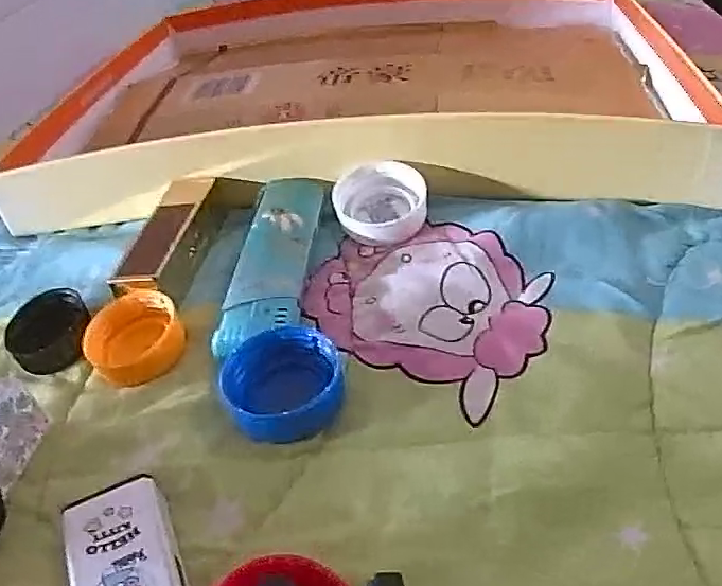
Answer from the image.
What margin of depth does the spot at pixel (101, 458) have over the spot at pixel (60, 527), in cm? Approx. 2.6 cm.
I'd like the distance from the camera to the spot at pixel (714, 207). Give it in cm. Approx. 21.5 cm.
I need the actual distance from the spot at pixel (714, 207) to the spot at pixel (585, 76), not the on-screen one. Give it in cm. Approx. 11.9 cm.
